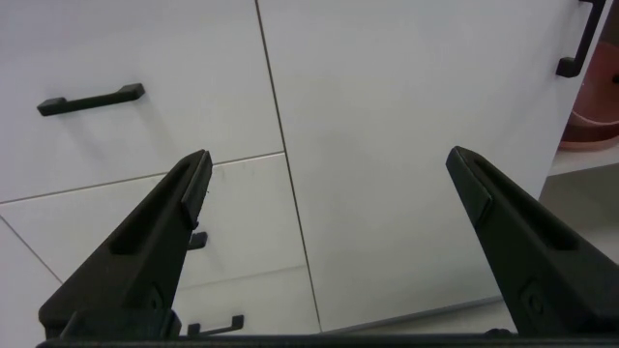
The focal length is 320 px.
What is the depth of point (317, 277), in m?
0.55
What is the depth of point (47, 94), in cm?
33.6
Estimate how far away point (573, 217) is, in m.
0.78
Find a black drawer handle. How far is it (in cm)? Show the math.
Location: (54, 106)
Edge pixels: (38, 109), (144, 90)
Size in pixels = sqrt((144 - 38)^2 + (109 - 90)^2) = 108 px
True size: about 10.5 cm
Distance = focal length * true size / size in pixels = 320 * 10.5 / 108 = 31.1 cm
